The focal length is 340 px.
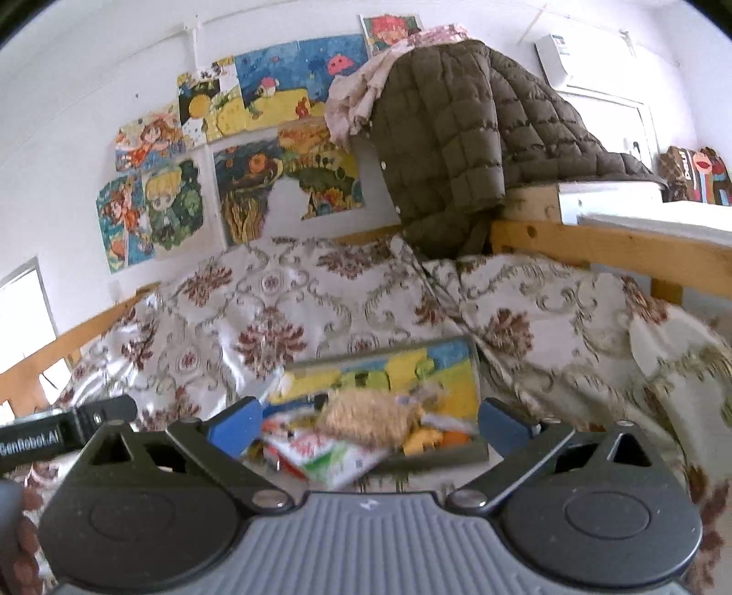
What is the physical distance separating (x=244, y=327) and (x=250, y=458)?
0.40 m

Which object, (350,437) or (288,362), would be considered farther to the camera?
(288,362)

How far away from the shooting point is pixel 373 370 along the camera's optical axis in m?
0.55

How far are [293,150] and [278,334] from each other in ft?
2.44

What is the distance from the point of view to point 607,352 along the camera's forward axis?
0.29 metres

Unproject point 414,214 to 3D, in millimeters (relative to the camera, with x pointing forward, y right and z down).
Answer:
(892, 122, -283)

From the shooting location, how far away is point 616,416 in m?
0.25

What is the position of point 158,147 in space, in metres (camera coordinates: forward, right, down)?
(0.975, -0.798, -0.645)

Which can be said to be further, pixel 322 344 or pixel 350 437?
pixel 322 344

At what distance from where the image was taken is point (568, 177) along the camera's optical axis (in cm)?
61.4

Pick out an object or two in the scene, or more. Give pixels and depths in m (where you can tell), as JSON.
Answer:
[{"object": "tan bar", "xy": [370, 417], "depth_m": 0.351}, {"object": "bed", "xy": [274, 301], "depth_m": 0.743}, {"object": "tray", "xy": [473, 366]}]

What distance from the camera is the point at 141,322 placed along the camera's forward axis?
0.79m

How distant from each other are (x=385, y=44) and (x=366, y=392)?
1302mm

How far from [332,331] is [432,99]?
0.59 meters

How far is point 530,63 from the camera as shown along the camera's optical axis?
1.09m

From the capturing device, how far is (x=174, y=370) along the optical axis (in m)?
0.62

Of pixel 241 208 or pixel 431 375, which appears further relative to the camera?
pixel 241 208

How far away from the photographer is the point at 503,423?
0.10 m
